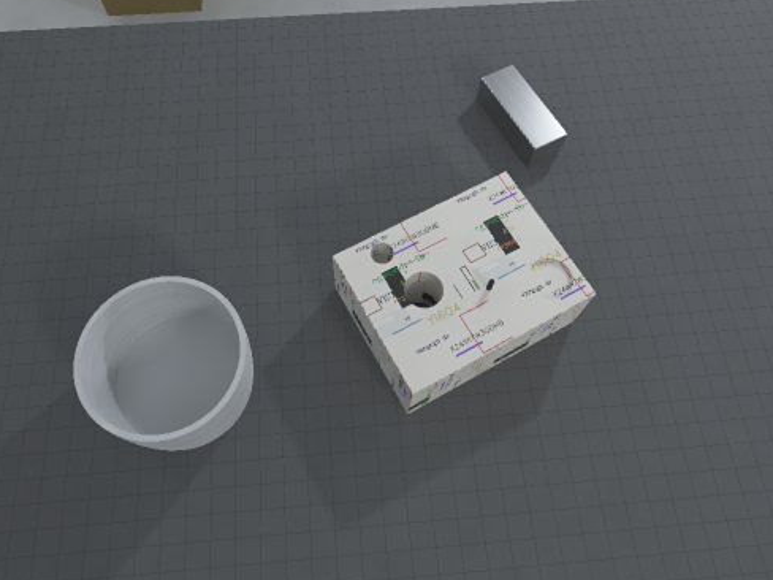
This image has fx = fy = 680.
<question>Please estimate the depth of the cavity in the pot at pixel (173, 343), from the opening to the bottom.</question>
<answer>0.061m.</answer>
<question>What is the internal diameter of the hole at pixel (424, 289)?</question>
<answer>0.028m.</answer>
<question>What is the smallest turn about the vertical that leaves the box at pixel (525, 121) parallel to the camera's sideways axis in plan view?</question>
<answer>62 degrees.</answer>
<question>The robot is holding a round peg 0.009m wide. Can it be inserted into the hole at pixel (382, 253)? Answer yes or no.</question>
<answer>Yes.</answer>
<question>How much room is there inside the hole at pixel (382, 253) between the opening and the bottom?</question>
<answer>0.019m.</answer>
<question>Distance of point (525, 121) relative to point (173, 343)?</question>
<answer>0.340m.</answer>
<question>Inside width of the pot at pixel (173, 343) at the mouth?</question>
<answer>0.105m.</answer>
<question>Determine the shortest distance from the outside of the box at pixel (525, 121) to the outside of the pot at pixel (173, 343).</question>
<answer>0.279m.</answer>
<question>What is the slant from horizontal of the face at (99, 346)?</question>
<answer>88 degrees.</answer>
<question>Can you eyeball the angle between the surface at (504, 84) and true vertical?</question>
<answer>90 degrees.</answer>
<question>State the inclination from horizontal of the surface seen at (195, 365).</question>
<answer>0 degrees.</answer>
